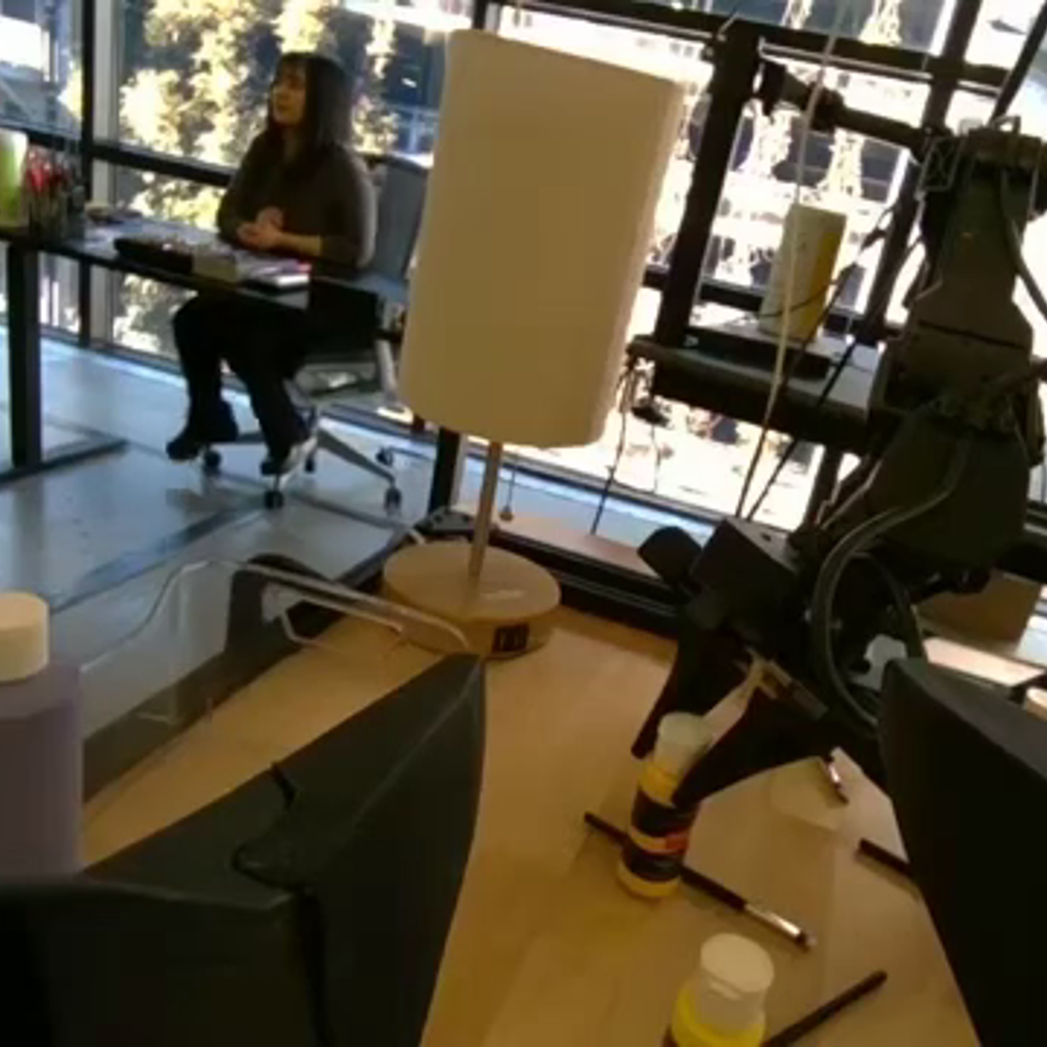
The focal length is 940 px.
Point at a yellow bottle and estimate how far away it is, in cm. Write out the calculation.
Position in the image: (731, 993)
Edges: (683, 987), (764, 999)
Apparent size = sqrt((764 - 683)**2 + (999 - 987)**2) = 82 px
Actual size ~ 2.9 cm
Depth = focal length * actual size / apparent size = 940 * 2.9 / 82 = 33.2 cm
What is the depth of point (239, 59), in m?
3.438
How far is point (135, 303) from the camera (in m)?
3.757
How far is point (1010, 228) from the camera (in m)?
0.516
